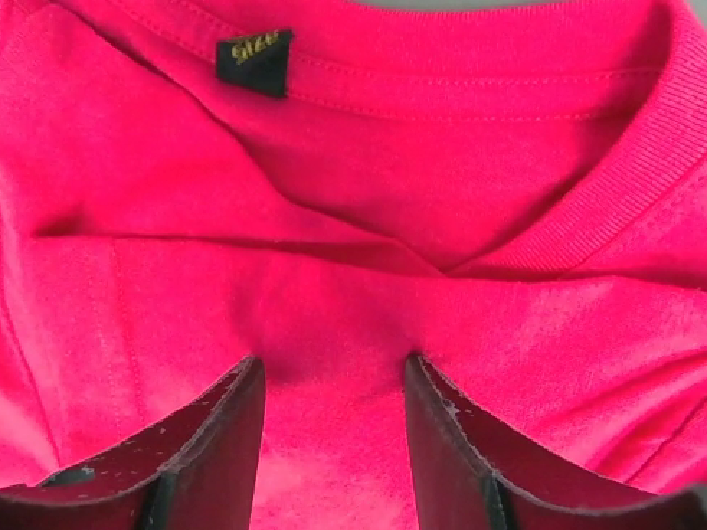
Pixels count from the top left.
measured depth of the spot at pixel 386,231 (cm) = 13.6
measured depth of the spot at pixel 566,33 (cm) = 12.1
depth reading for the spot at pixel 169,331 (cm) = 14.7
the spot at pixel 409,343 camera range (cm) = 14.0
